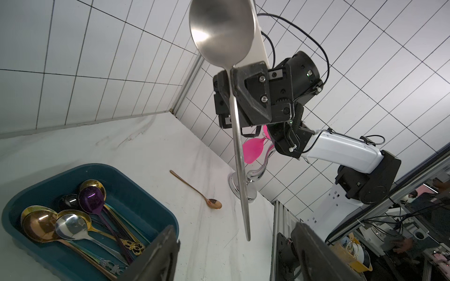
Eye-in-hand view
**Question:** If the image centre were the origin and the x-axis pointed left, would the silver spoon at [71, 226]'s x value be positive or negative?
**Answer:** Positive.

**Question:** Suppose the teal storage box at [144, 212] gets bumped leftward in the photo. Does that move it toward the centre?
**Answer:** No.

